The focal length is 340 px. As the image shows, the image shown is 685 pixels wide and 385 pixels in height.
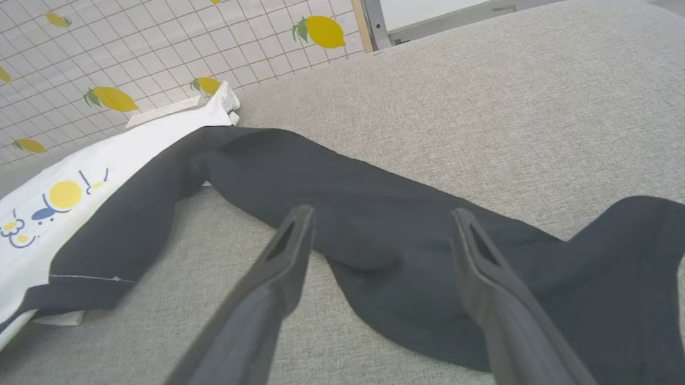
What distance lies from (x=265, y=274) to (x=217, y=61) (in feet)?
2.956

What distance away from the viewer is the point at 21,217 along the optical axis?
0.280 metres

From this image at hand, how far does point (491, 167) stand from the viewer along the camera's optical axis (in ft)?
0.736

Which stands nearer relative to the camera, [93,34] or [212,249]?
[212,249]

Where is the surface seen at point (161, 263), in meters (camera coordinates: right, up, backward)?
(-0.128, -0.051, -0.254)

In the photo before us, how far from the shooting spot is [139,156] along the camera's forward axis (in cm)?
29.4

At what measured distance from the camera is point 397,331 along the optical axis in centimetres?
17.7

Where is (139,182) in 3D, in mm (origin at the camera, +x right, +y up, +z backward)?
(-143, 7, -253)

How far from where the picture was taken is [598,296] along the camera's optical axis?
0.522ft

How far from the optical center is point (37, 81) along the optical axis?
0.872 m

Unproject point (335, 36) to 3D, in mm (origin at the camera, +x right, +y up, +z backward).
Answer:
(-14, 383, -831)

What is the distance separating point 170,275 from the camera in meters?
0.245

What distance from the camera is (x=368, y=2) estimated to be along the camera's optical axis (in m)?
0.911

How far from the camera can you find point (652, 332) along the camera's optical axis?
145 mm

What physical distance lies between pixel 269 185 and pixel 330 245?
71mm

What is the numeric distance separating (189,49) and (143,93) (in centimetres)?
19.0

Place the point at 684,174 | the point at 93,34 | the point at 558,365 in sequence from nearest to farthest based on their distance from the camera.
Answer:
the point at 558,365, the point at 684,174, the point at 93,34

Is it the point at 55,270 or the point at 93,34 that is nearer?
the point at 55,270

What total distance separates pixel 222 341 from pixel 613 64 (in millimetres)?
346

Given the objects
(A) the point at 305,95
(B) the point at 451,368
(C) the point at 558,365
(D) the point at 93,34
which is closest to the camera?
(C) the point at 558,365

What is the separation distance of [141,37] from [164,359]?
2.747 feet

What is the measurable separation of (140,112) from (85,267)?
0.864 meters

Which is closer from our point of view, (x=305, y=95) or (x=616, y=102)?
(x=616, y=102)
